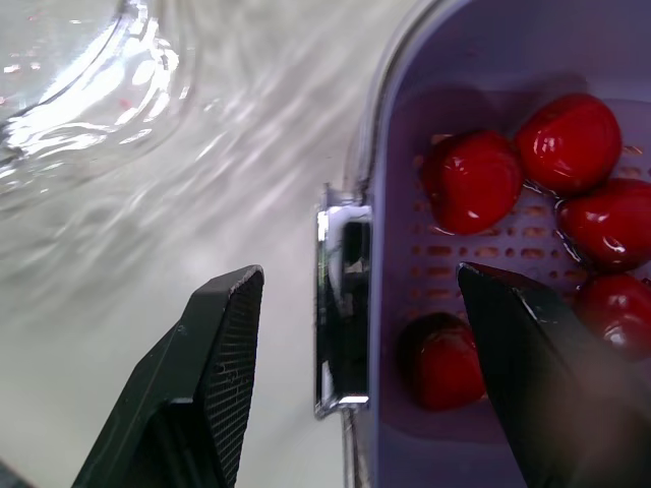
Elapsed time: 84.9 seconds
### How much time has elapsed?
The elapsed time is 84.9 seconds.

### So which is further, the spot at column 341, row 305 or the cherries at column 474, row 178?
The cherries sit farther back.

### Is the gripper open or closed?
The gripper is open.

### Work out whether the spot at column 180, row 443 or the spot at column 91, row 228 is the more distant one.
That's the spot at column 91, row 228.

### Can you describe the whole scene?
Two dark gripper fingers reach over a pale surface and a purple container with holes in its base. Several shiny, round red pieces that look like fruit sit in the container, and a shiny metallic piece is on its side. Part of a clear, glass-like object is visible at the upper left.

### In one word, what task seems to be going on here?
Picking

